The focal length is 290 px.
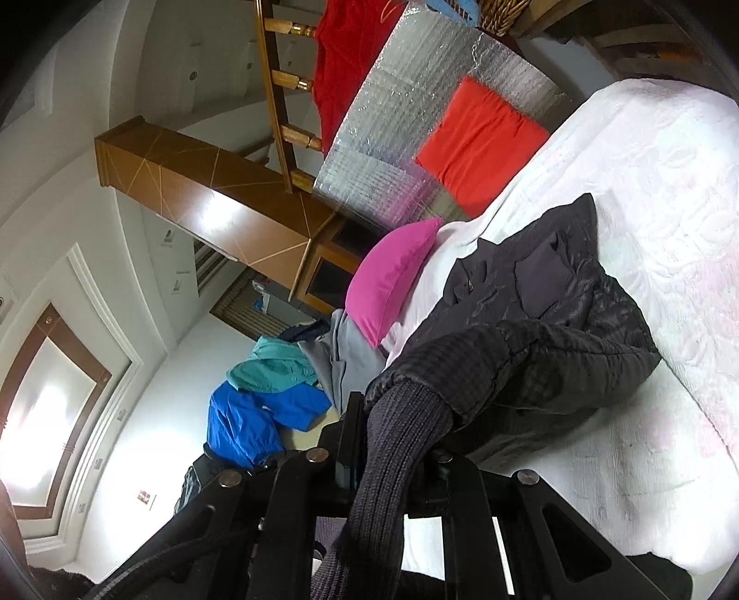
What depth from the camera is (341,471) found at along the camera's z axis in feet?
0.25

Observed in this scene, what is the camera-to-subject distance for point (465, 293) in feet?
1.75

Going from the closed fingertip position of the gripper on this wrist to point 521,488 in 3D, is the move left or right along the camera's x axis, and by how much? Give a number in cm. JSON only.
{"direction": "right", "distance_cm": 4.1}

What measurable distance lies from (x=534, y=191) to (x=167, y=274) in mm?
3791

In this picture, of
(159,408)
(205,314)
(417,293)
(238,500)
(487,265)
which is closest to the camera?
(238,500)

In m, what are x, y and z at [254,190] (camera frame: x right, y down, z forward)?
(-0.557, -0.634, 1.158)

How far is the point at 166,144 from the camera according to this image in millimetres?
1079

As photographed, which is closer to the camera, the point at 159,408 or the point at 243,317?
the point at 159,408

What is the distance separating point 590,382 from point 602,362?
0.56 inches

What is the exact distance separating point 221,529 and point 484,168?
920 millimetres

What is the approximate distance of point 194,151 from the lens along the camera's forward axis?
1.14 metres

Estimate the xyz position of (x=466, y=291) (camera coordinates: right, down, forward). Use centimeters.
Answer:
(18.4, -6.6, 53.7)

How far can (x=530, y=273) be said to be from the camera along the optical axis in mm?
298

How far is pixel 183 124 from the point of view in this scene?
1.55m

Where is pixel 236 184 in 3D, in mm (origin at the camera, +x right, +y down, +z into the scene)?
(-653, -674, 1137)

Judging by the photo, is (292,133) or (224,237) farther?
(224,237)

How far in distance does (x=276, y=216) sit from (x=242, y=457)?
38.92 inches

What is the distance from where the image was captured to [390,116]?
0.83 m

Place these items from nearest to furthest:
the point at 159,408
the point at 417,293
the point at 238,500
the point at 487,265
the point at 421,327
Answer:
the point at 238,500
the point at 487,265
the point at 421,327
the point at 417,293
the point at 159,408

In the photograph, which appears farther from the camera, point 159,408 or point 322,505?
point 159,408

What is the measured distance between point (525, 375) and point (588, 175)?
0.42 meters

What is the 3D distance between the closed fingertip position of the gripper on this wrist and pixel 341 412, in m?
0.89

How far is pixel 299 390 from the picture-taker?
102.8cm

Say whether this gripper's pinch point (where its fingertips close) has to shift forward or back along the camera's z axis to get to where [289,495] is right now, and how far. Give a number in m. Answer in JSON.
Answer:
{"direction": "back", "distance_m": 0.067}

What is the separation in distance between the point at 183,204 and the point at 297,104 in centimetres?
293.5

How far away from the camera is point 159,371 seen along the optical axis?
3280mm

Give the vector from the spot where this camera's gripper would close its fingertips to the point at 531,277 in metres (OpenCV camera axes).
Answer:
(0.186, -0.092, 0.164)
